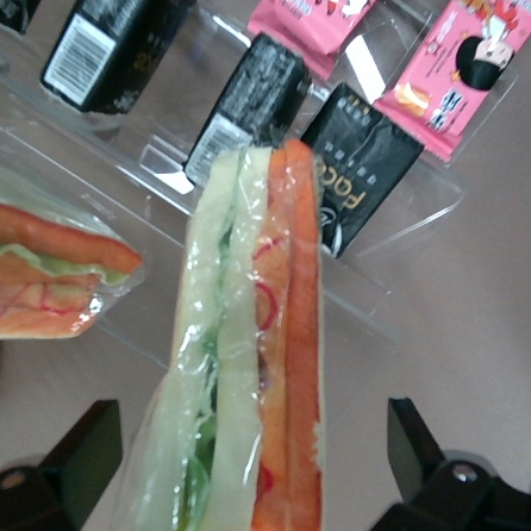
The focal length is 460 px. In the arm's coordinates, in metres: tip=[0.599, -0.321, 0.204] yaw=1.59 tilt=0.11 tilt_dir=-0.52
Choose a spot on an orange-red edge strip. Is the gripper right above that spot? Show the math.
Orange-red edge strip: pixel (304, 353)
Going straight down, the gripper lands at: (258, 403)
Gap right in the image: about 0.015 m
Gap up in the image: about 0.021 m
Image right, in the arm's axes = (cos(yaw), sin(yaw)) = (cos(1.59), sin(1.59)) = (-0.019, 1.000)
Image up, in the arm's axes = (-sin(yaw), cos(yaw)) = (-1.000, -0.019)
Move = gap right * image right + gap up * image up = 0.015 * (-0.019, 1.000) + 0.021 * (-1.000, -0.019) = (-0.021, 0.015) m
Target = tip + move = (0.599, -0.321) + (-0.021, 0.015) = (0.578, -0.306) m
Distance to move = sqrt((-0.021)^2 + 0.015^2) = 0.026 m
Lined up (within 0.02 m)? 0.026 >= 0.02, so no
